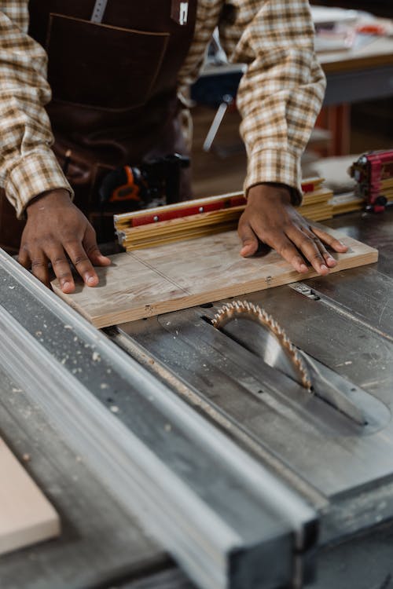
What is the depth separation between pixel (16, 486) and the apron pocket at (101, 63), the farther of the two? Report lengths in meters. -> 0.85
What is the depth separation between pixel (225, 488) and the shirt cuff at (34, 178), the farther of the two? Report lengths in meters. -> 0.65
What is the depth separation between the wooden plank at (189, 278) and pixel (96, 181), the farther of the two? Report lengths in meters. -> 0.47
